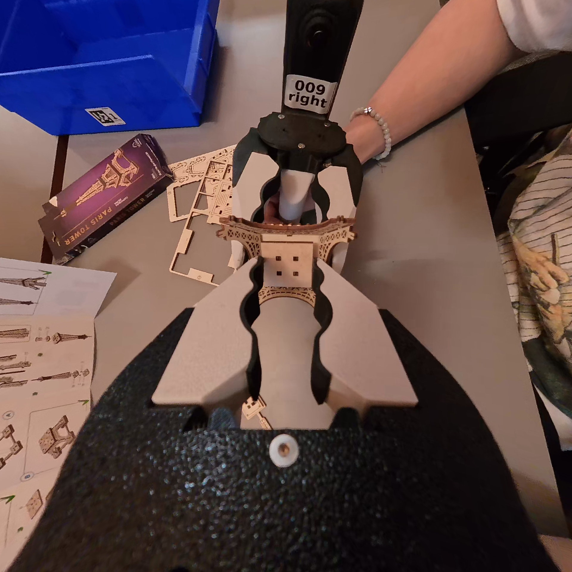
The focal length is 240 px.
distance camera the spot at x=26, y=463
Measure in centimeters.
26 centimeters
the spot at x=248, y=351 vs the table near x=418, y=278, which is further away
the table near x=418, y=278
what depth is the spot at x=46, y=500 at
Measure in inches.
10 inches
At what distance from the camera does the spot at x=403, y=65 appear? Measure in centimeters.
26 centimeters
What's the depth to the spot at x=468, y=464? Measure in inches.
2 inches
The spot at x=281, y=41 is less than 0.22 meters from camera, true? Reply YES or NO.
NO
